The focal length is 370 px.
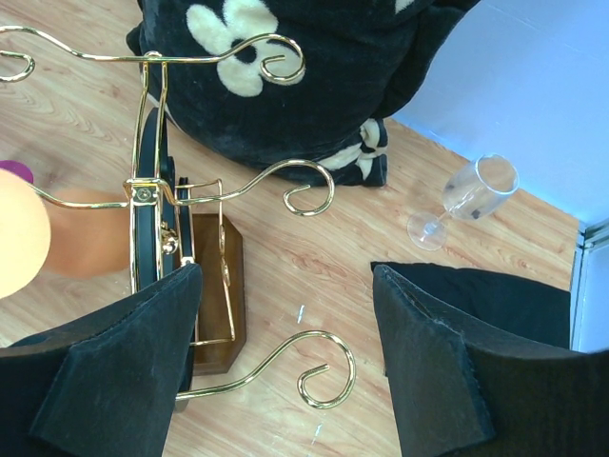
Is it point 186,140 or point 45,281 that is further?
point 186,140

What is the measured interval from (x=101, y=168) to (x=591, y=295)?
2.701 ft

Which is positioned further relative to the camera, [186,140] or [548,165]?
[548,165]

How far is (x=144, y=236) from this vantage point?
223mm

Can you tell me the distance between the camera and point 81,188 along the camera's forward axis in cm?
52.3

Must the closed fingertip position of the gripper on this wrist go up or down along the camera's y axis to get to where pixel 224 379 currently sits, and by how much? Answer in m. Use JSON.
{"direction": "down", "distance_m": 0.169}

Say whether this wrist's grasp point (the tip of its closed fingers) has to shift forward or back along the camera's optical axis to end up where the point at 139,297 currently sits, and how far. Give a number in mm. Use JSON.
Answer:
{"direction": "back", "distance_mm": 42}

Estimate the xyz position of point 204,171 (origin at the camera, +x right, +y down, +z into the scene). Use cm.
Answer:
(-15.1, -8.3, 57.1)

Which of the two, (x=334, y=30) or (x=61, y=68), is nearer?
(x=334, y=30)

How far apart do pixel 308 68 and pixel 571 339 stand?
1.903 feet

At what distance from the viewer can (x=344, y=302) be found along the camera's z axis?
52.5 cm

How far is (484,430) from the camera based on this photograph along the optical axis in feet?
0.210

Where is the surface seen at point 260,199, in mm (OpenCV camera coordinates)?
(-64, -41, 569)

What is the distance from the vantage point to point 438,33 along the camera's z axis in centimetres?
38.2

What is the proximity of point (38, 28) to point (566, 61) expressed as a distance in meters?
0.830

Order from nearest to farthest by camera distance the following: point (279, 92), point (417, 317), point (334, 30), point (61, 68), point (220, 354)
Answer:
point (417, 317), point (334, 30), point (279, 92), point (220, 354), point (61, 68)

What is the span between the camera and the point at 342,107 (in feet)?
1.373

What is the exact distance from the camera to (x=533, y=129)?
594mm

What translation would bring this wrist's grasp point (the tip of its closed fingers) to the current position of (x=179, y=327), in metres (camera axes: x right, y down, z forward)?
(-0.035, 0.014, -0.025)

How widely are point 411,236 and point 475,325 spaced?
1.714ft

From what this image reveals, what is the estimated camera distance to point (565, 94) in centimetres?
53.0

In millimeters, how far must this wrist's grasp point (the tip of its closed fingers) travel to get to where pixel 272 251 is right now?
390

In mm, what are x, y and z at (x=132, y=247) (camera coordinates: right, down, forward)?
(-100, 12, 218)

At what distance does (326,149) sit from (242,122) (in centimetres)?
12.3

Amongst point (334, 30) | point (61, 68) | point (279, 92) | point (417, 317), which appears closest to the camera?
point (417, 317)

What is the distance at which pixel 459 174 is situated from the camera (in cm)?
47.8

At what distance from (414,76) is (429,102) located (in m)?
0.240
